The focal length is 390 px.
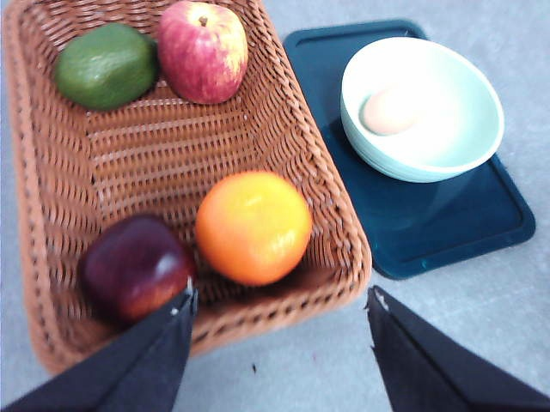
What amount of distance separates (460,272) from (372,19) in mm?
299

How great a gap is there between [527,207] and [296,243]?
0.245 metres

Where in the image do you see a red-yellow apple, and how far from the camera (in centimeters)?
[204,51], 28.6 centimeters

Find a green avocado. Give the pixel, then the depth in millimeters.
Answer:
(105, 66), 284 millimeters

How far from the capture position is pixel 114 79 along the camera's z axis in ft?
0.954

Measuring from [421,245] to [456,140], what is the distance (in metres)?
0.104

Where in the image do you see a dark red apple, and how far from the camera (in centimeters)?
[134, 267], 21.7 centimeters

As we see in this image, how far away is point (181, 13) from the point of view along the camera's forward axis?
0.293 metres

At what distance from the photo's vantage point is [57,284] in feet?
0.726

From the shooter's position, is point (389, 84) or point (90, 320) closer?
point (90, 320)

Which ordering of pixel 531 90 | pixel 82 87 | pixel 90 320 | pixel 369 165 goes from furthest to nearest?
1. pixel 531 90
2. pixel 369 165
3. pixel 82 87
4. pixel 90 320

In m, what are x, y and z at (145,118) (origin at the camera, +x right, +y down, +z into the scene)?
(-0.117, -0.073, 0.328)

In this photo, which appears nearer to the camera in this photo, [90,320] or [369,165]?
[90,320]

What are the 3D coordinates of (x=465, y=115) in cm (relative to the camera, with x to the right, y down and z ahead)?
(16.4, -8.2, 35.9)

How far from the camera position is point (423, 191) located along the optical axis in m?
0.356

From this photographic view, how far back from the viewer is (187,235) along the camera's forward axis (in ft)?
0.956

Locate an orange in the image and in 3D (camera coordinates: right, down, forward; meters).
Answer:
[253, 227], at (-0.020, 0.013, 0.238)

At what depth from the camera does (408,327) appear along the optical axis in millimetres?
98

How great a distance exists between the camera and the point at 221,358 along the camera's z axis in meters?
0.268

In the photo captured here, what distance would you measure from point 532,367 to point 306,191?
22.2 cm

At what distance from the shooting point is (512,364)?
11.83 inches
